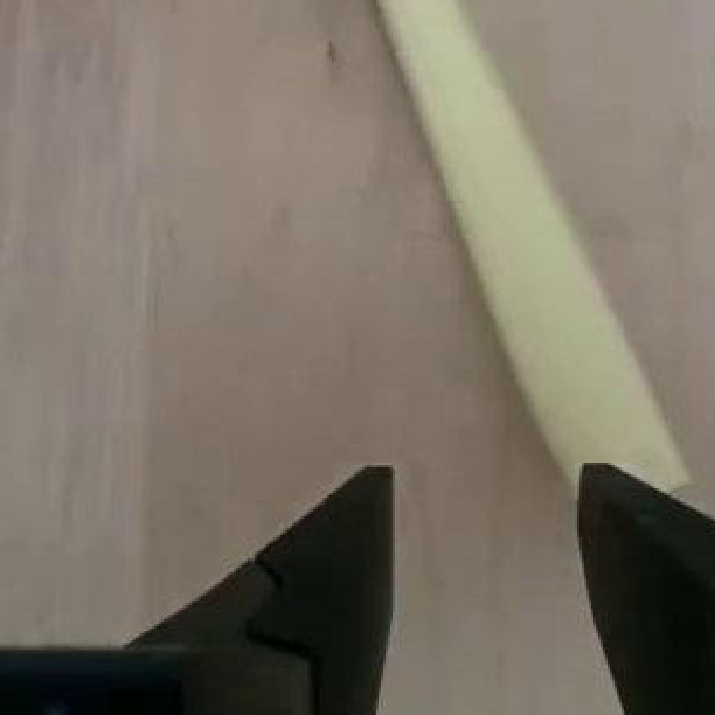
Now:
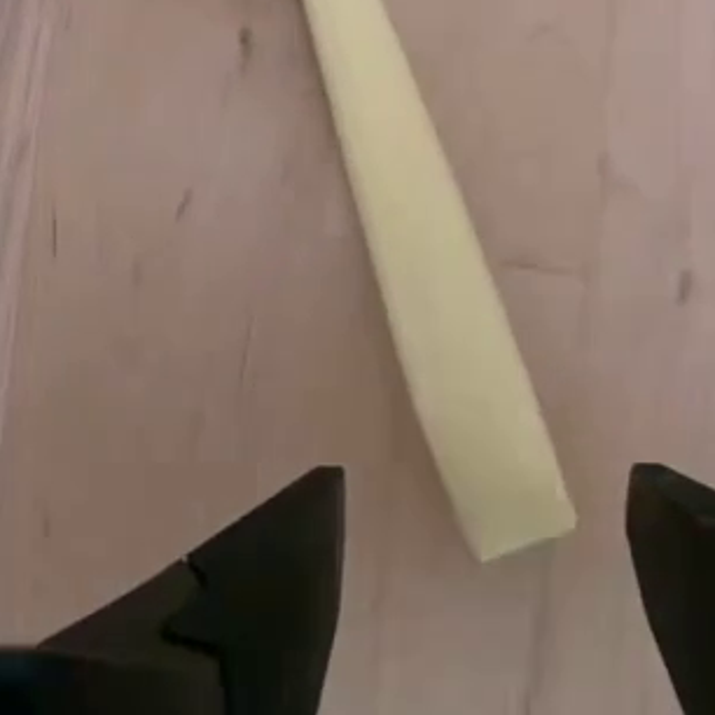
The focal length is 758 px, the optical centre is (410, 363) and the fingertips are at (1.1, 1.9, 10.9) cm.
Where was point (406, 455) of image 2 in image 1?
[515, 440]
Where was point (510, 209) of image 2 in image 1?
[597, 185]
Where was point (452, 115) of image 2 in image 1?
[532, 102]
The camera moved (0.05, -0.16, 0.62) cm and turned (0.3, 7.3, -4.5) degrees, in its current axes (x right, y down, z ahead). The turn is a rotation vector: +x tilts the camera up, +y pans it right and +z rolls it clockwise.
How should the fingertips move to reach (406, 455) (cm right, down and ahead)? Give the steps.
Same point in image 1: (515, 440)
Lens distortion: small
Without the rotation = (515, 440) rotated by (-0.3, -7.3, 4.5) degrees = (411, 447)
Disparity in y = 447 - 455 = -8 px, too small to triangulate
Depth by eye ≈ 13.3 cm
Right of the camera = (x - centre x) · depth / focal length = (406 - 410) · 13.3 / 758 = -0.1 cm
Down from the camera = (y - centre y) · depth / focal length = (455 - 363) · 13.3 / 758 = 1.6 cm
From the fingertips = (right, down, depth) - fingertips = (-0.1, 1.6, 13.3) - (1.1, 1.9, 10.9) = (-1.2, -0.3, 2.4) cm
Between the fingers? no
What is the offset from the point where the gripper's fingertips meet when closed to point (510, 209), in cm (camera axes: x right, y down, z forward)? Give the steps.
Same point in image 1: (597, 185)
Lens distortion: small
Without the rotation = (597, 185) rotated by (-0.3, -7.3, 4.5) degrees = (510, 204)
Disparity in y = 204 - 209 = -5 px, too small to triangulate
Depth by eye ≈ 13.5 cm
Right of the camera = (x - centre x) · depth / focal length = (510 - 410) · 13.5 / 758 = 1.8 cm
Down from the camera = (y - centre y) · depth / focal length = (209 - 363) · 13.5 / 758 = -2.7 cm
From the fingertips = (right, down, depth) - fingertips = (1.8, -2.7, 13.5) - (1.1, 1.9, 10.9) = (0.7, -4.6, 2.6) cm
Between the fingers? no
